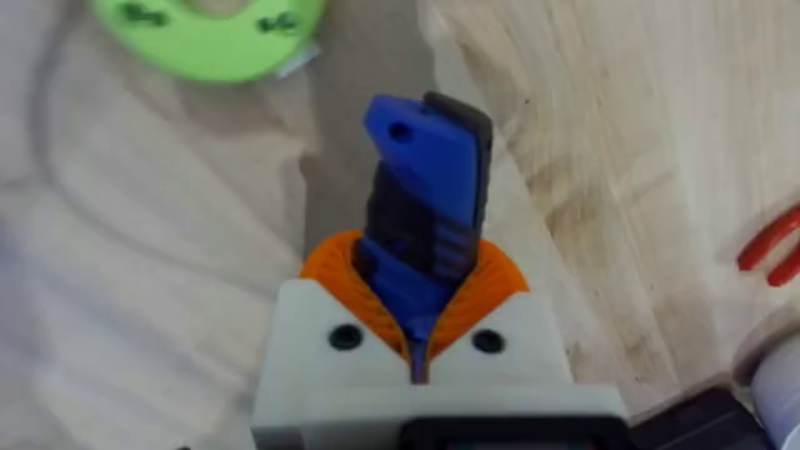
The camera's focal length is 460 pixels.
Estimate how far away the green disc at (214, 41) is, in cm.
17.6
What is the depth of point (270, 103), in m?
0.221
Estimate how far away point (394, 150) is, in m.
0.155
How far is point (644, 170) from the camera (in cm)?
29.8
